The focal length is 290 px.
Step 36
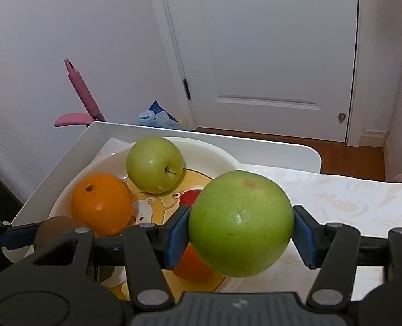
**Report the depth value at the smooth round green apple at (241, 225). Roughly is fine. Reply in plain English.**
Roughly 4 inches.

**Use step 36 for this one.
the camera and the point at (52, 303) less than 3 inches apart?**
Yes

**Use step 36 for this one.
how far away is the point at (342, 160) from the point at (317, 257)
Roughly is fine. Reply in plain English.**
They're about 51 inches apart.

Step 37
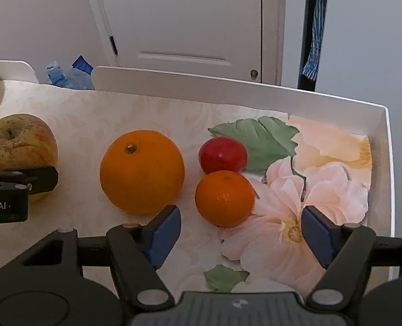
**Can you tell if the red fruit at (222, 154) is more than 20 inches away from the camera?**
No

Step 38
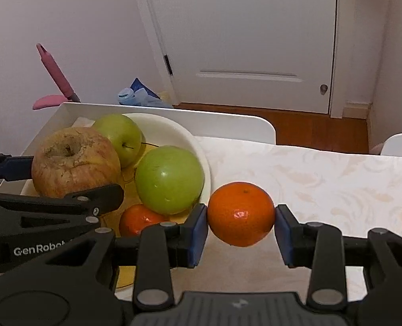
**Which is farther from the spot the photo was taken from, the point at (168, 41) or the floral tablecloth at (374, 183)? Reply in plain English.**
I think the point at (168, 41).

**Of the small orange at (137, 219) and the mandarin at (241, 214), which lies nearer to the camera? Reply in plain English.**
The mandarin.

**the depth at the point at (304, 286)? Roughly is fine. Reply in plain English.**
Somewhere near 8 inches.

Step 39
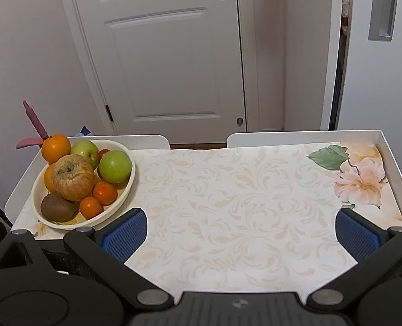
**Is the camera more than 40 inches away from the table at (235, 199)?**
No

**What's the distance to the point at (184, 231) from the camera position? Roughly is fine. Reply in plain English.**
Estimated at 17 inches.

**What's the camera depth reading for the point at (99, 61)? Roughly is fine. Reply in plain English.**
Approximately 56 inches.

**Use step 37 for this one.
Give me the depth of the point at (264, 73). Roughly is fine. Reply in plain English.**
Around 49 inches.

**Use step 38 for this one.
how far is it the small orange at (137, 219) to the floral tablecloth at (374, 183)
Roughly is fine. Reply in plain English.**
Roughly 8 inches.

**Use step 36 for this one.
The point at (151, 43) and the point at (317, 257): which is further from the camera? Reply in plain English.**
I'd go with the point at (151, 43).

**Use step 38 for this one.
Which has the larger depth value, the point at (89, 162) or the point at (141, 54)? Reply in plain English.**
The point at (141, 54) is the farther one.

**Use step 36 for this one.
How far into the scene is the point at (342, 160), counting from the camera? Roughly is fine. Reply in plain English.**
Somewhere near 49 inches.

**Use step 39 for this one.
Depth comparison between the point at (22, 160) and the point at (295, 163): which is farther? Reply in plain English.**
The point at (22, 160) is farther.

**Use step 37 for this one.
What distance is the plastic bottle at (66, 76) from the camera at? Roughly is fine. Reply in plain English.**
Roughly 38 inches from the viewpoint.

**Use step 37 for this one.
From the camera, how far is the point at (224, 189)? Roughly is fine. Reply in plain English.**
Maybe 7 inches.

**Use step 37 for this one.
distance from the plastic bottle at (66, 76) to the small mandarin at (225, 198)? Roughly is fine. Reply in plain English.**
I'd say 39 inches.

